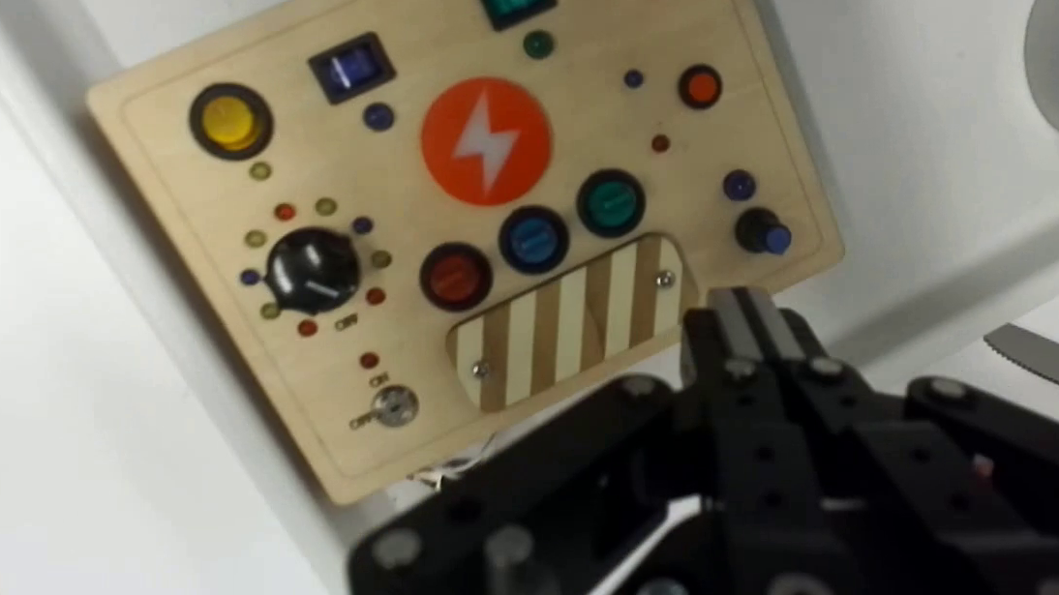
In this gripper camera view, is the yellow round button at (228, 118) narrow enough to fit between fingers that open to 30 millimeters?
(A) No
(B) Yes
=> B
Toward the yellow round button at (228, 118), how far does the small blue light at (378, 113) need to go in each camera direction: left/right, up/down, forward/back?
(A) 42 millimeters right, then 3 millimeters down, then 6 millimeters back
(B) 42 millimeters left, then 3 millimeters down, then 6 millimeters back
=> B
